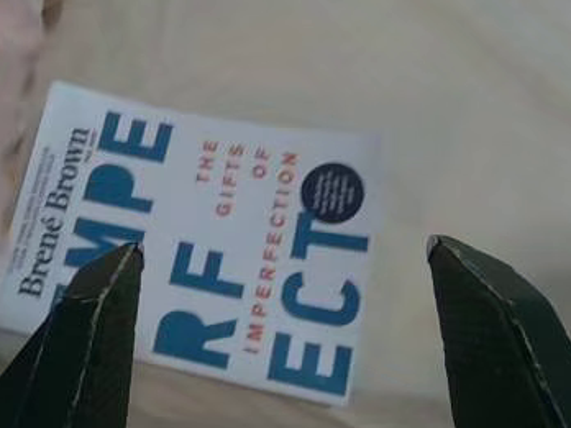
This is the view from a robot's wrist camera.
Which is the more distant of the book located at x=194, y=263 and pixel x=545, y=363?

the book located at x=194, y=263

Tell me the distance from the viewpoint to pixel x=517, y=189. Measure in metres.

0.40m

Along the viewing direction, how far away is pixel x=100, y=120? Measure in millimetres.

360mm

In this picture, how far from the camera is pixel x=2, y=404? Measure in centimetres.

7cm

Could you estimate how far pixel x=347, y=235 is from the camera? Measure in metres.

0.35m

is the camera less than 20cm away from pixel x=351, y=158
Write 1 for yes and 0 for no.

0

